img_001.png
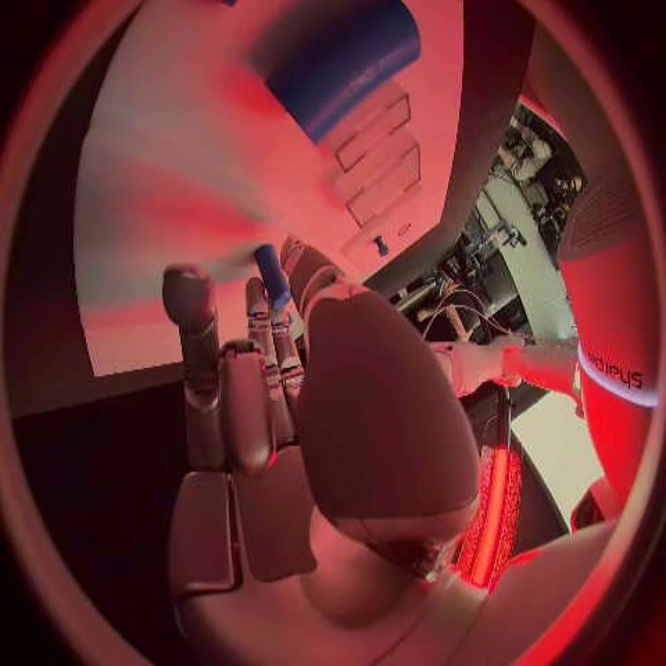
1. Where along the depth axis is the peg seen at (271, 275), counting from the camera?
The peg seen at (271, 275) sits about 4.9 inches away.
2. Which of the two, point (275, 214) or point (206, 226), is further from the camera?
Point (275, 214) is more distant.
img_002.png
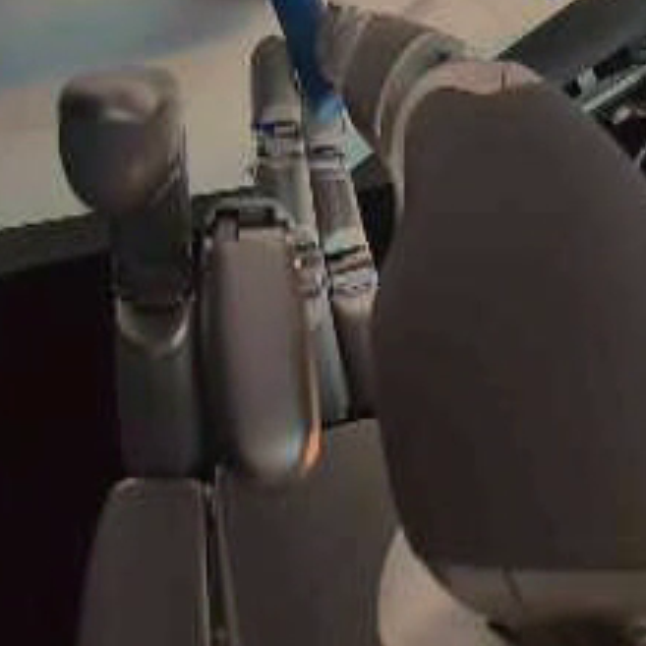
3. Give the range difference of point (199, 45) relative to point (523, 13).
Estimated -3.1 inches.
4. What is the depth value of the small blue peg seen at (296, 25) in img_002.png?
I'd estimate 4.2 inches.
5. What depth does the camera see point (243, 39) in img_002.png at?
Its depth is about 5.8 inches.
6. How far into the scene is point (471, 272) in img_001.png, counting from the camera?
I'd say 21.9 inches.
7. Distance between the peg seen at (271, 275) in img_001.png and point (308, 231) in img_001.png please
It's about 2.2 inches.
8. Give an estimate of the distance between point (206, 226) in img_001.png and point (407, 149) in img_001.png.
About 5.5 inches, straight-line.
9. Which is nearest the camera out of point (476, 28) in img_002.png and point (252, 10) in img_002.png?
Looks like point (252, 10) in img_002.png.
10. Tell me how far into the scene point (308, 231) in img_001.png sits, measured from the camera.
Close to 6.1 inches.
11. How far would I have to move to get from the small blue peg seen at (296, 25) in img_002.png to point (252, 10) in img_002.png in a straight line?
1.6 inches
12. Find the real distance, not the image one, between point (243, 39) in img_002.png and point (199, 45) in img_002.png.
Roughly 0.8 inches.
